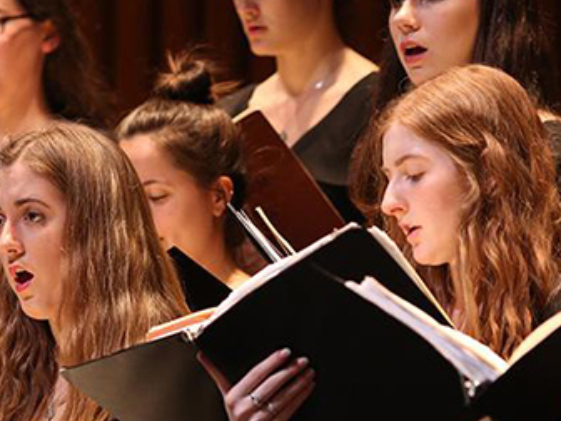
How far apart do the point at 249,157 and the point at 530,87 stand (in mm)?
596

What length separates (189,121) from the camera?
22.4 ft

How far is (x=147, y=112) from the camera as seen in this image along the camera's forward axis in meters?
6.93

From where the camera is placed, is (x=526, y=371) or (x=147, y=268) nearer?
(x=526, y=371)

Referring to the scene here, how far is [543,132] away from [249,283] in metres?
1.10

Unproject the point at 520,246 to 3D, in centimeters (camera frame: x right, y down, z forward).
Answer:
(31, 5, 492)

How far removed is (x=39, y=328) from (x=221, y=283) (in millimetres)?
381

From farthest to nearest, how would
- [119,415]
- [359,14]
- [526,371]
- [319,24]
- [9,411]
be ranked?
[359,14]
[319,24]
[9,411]
[119,415]
[526,371]

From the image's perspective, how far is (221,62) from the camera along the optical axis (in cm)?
954

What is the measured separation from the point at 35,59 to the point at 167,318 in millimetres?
2666

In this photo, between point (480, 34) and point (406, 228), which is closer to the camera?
point (406, 228)

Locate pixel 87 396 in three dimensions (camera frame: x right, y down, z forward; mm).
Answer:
(-265, 256, 5175)

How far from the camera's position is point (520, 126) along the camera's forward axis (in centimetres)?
512

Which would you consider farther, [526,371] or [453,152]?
[453,152]

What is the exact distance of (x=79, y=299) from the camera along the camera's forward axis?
547cm

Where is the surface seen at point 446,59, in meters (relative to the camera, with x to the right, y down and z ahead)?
(0.29, -0.26, 6.49)

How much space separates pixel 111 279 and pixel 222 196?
1.29m

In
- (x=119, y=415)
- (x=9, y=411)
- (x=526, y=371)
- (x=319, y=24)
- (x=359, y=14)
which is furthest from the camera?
(x=359, y=14)

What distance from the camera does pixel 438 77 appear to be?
5.30m

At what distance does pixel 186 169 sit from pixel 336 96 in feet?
2.54

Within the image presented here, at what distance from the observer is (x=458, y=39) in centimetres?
650

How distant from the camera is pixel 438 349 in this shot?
4009 millimetres

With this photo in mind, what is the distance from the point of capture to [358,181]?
6331 mm
